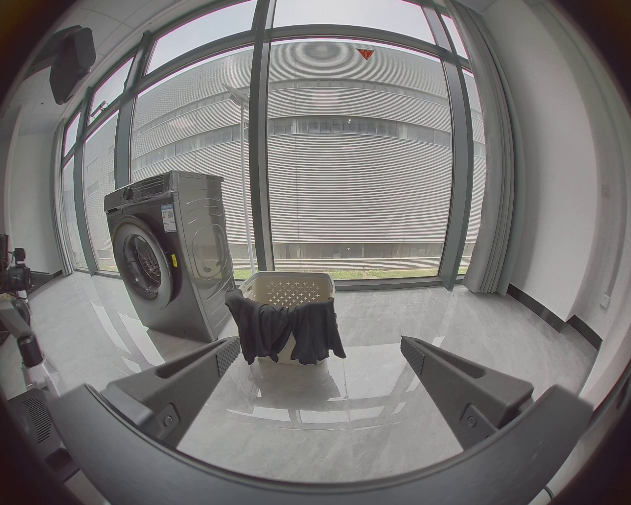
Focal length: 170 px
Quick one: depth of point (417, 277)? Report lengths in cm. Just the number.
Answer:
132.4
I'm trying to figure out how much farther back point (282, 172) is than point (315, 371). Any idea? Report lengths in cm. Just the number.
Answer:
44.6
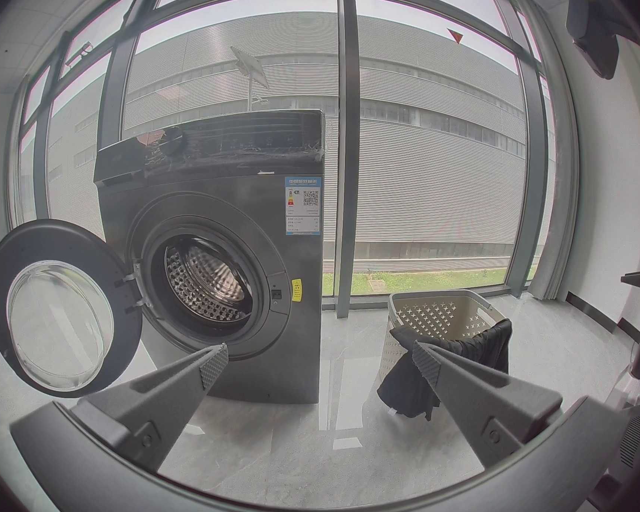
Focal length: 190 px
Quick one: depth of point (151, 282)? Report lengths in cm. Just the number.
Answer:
39.2
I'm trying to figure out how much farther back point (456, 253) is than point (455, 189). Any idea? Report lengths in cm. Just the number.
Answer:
15.2
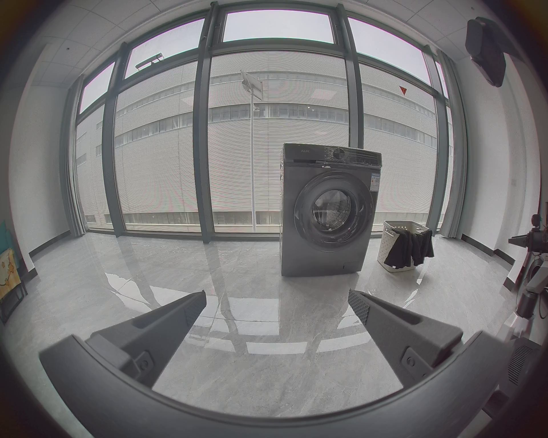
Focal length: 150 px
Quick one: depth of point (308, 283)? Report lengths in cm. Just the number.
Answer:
90.6
